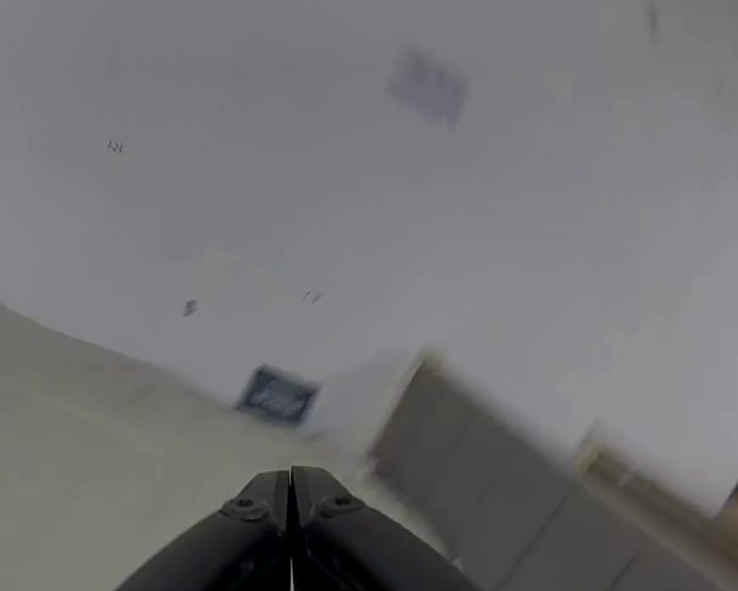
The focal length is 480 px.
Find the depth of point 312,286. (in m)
1.249 m, roughly.
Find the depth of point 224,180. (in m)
1.130 m, roughly.
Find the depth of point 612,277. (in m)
1.599 m, roughly.
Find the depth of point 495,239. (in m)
1.410 m, roughly.
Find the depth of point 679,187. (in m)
1.675 m, roughly.
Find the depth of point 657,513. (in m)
1.261 m, roughly.
